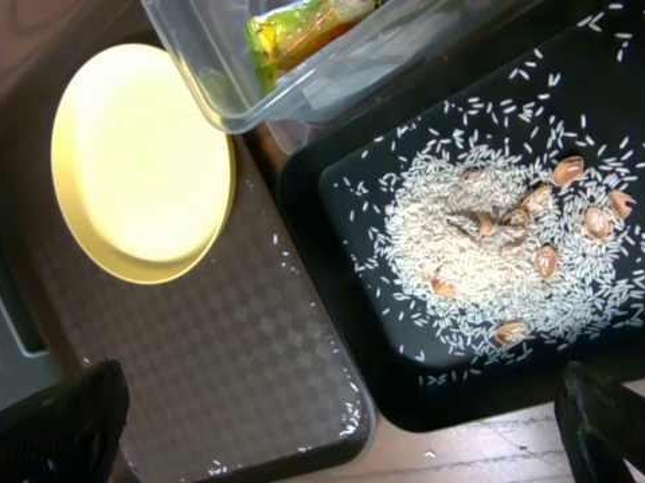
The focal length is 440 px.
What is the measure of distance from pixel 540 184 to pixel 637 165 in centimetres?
4.8

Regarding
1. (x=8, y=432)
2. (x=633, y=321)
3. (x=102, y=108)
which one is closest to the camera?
(x=8, y=432)

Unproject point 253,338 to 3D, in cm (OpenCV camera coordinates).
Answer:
(-5.4, 7.7, 34.6)

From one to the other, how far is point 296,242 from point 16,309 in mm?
316

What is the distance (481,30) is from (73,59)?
33.3cm

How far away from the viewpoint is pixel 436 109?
26.2 cm

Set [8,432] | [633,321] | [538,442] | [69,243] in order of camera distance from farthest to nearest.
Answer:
[69,243]
[538,442]
[633,321]
[8,432]

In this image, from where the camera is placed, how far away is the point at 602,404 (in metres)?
0.077

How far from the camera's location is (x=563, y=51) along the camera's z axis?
0.230m

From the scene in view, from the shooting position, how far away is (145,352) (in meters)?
0.397

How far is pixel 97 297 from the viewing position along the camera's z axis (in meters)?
0.411

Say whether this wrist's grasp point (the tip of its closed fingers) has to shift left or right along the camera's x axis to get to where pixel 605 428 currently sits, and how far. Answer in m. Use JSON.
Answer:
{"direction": "right", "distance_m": 0.048}

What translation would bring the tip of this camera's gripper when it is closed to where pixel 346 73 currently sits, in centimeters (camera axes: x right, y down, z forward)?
(1.0, -12.7, 14.3)

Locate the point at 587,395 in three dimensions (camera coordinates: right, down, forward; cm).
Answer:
(5.1, 3.0, 8.2)

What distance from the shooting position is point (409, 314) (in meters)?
0.291

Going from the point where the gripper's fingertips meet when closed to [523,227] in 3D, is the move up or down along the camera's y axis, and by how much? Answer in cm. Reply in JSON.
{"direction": "up", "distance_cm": 4.3}

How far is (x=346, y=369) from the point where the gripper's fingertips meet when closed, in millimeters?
229

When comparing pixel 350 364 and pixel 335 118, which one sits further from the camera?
pixel 350 364

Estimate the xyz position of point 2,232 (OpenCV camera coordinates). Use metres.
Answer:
(-0.319, -0.009, 0.441)

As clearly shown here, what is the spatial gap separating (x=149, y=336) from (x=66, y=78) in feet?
0.777

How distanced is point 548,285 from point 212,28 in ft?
0.802

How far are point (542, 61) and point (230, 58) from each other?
17.5 centimetres

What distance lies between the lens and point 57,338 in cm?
43.5

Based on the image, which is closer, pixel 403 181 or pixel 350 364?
pixel 403 181

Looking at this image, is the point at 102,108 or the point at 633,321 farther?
the point at 102,108

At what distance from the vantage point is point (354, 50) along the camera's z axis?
21.7 cm

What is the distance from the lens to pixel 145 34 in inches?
13.47
